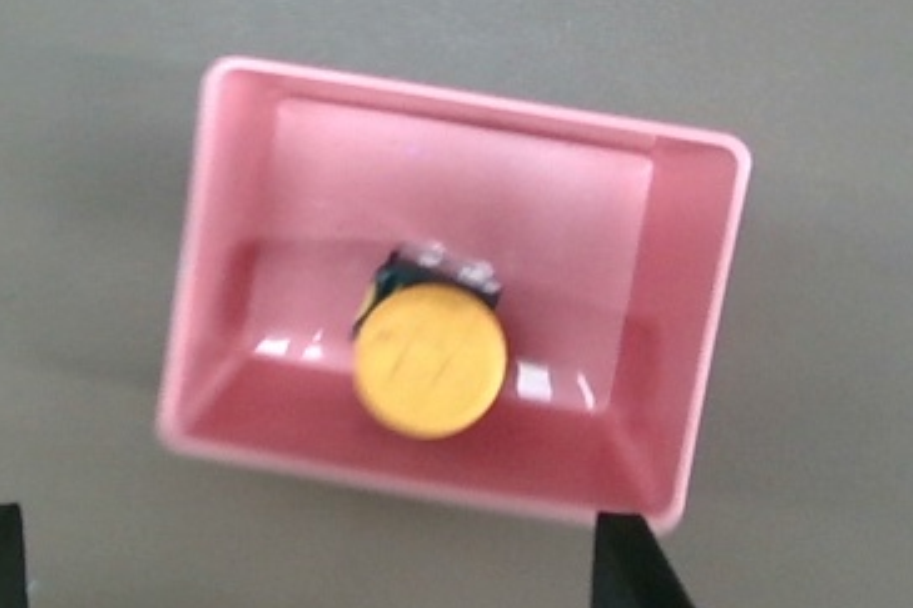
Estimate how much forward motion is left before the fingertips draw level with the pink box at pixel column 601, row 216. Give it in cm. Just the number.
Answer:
15.9
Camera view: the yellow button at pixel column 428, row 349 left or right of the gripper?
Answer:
right
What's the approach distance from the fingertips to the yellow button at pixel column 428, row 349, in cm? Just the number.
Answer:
7.7
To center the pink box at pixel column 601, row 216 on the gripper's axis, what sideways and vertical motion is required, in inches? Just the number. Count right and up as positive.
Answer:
3.3, 1.2
